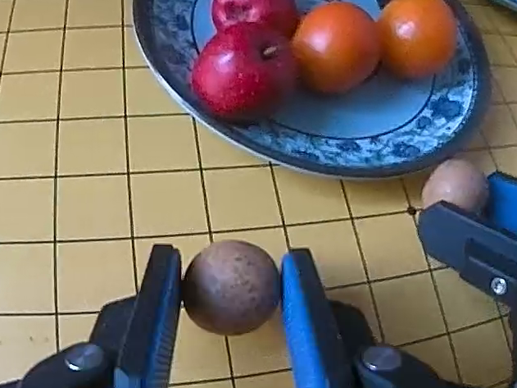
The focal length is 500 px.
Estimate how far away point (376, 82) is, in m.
0.190
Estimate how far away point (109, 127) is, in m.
0.167
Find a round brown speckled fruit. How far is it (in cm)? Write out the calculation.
Location: (230, 280)
Opposite edges: (231, 240), (231, 335)
Size in the image = 335 − 240 = 95 px
Physical size ≈ 2.3 cm
Depth = focal length × physical size / size in the image = 500 × 2.3 / 95 = 12.1 cm
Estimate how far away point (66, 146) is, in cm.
16.1
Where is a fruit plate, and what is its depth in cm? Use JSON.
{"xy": [385, 129], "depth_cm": 17.7}
